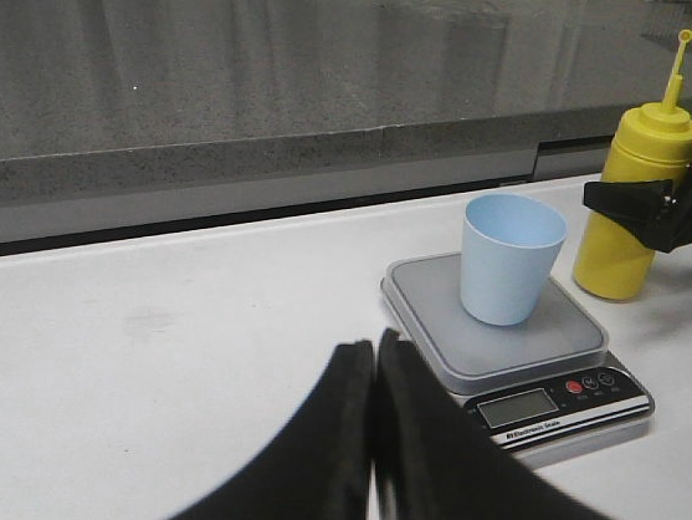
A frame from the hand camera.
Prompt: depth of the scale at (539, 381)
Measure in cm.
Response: 44.9 centimeters

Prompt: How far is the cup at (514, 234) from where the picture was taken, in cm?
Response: 48.1 centimeters

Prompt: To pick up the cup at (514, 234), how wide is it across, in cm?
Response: 6.5 centimeters

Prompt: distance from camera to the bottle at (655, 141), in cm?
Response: 47.2 centimeters

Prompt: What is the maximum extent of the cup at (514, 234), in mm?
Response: 100 millimeters

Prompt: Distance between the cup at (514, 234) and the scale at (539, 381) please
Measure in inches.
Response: 4.5 inches

